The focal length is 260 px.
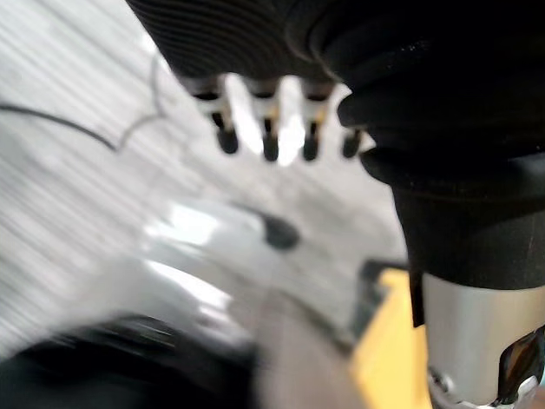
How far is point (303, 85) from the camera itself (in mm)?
118

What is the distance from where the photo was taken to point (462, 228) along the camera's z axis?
0.058 m

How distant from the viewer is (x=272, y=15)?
71 millimetres

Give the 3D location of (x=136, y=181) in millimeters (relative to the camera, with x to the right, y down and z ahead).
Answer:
(-265, -44, 523)

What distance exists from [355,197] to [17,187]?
2.131ft

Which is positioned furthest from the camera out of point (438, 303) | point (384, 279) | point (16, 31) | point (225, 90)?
point (16, 31)

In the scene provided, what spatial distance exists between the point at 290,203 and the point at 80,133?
0.432 meters

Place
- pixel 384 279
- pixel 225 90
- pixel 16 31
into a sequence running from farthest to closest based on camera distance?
pixel 16 31 → pixel 384 279 → pixel 225 90

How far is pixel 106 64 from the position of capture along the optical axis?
54.2 cm

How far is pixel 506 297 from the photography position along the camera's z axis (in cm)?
5.8

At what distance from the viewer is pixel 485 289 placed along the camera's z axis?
6.0 cm

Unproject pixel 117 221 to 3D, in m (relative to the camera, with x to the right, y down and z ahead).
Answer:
(-0.294, 0.034, 0.508)

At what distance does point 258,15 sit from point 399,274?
0.445 m

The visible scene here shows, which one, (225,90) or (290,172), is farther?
(290,172)

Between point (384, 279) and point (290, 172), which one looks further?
point (290, 172)

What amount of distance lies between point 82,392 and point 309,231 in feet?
1.464

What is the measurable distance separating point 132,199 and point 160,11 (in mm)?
503

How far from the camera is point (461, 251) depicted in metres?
0.061

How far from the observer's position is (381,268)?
54.9 centimetres

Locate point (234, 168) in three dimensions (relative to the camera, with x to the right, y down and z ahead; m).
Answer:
(-0.077, -0.073, 0.542)

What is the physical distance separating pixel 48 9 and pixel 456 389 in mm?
807

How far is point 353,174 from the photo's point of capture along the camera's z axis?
22.23 inches

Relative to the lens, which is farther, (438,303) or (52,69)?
(52,69)
